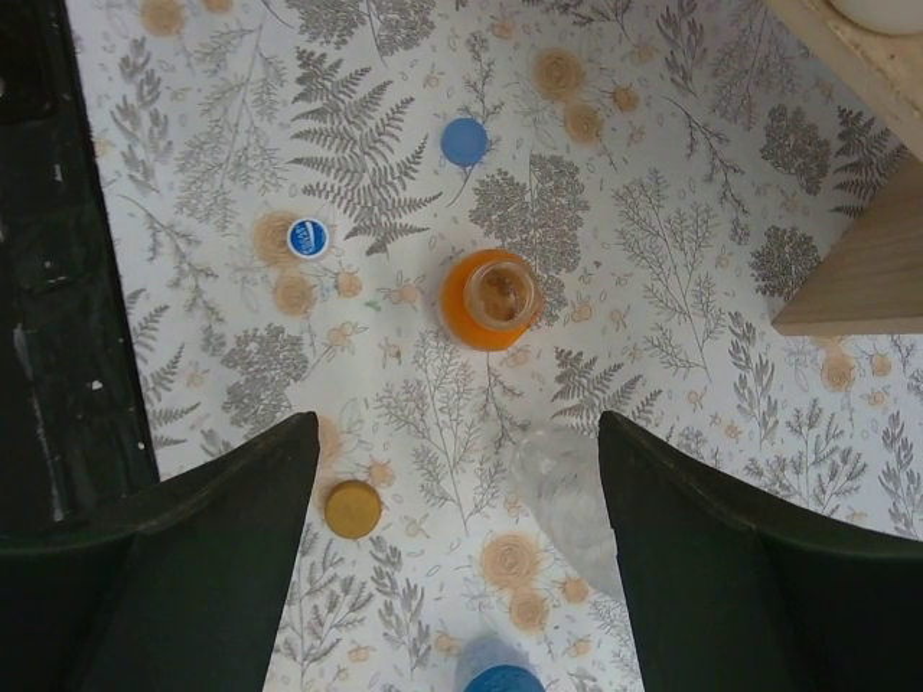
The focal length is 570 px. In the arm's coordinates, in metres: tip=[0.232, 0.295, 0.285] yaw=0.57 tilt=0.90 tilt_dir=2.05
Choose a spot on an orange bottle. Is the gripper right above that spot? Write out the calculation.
Orange bottle: at (492, 302)
Where the gripper would land: (421, 387)
Error right in the picture ~ 0.036 m
Error up in the picture ~ 0.051 m
Picture right, in the arm's axes = (cos(yaw), sin(yaw)) = (cos(0.57), sin(0.57)) = (0.842, 0.540)
Picture up, in the arm's axes = (-sin(yaw), cos(yaw)) = (-0.540, 0.842)
Move = error right * picture right + error up * picture up = 0.036 * (0.842, 0.540) + 0.051 * (-0.540, 0.842) = (0.003, 0.062) m
New position = tip + move = (0.232, 0.295) + (0.003, 0.062) = (0.235, 0.357) m
Length of the move = sqrt(0.003**2 + 0.062**2) = 0.062 m
Lined up (within 0.02 m)? 0.062 >= 0.02, so no
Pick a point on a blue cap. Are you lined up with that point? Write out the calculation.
Blue cap: at (463, 136)
Where the gripper would land: (421, 387)
Error right in the picture ~ 0.030 m
Error up in the picture ~ 0.183 m
Picture right, in the arm's axes = (cos(yaw), sin(yaw)) = (cos(0.57), sin(0.57)) = (0.842, 0.540)
Picture up, in the arm's axes = (-sin(yaw), cos(yaw)) = (-0.540, 0.842)
Move = error right * picture right + error up * picture up = 0.030 * (0.842, 0.540) + 0.183 * (-0.540, 0.842) = (-0.074, 0.170) m
New position = tip + move = (0.232, 0.295) + (-0.074, 0.170) = (0.158, 0.465) m
Length of the move = sqrt((-0.074)**2 + 0.170**2) = 0.185 m
Lined up (within 0.02 m)? 0.185 >= 0.02, so no
